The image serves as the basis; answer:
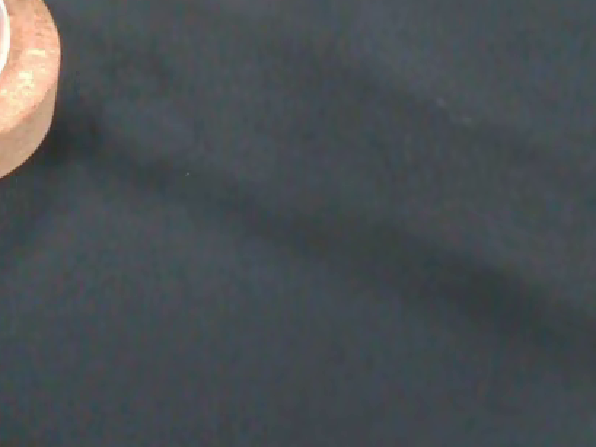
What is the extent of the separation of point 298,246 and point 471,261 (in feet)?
0.229

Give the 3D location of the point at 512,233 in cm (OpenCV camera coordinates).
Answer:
(8.6, 0.4, 35.2)

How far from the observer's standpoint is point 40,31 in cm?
29.3

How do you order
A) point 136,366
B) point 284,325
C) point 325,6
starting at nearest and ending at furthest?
point 136,366
point 284,325
point 325,6

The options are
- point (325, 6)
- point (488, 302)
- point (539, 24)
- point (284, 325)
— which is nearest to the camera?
point (284, 325)

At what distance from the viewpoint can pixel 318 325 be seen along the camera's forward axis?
0.309m

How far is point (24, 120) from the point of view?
11.06 inches

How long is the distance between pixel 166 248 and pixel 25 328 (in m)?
0.051

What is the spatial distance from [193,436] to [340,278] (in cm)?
7.6

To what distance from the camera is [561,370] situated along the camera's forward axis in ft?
1.082

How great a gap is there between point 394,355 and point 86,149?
129mm

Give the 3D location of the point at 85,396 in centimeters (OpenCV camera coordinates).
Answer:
(-6.4, 5.2, 27.7)

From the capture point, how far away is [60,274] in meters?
0.292

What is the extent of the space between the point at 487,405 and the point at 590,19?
0.211 m

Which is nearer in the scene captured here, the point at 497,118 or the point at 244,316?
the point at 244,316

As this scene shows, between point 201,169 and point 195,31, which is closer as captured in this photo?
point 201,169

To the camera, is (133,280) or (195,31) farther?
(195,31)

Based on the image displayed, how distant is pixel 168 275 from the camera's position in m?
0.302

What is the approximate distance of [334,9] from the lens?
0.377 metres

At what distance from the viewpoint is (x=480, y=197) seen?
35.5 centimetres

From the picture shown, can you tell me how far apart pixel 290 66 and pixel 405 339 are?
12.0 cm

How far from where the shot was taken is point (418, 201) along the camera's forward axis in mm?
345

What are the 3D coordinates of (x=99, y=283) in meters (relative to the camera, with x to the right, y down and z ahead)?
(-0.063, 0.019, 0.294)
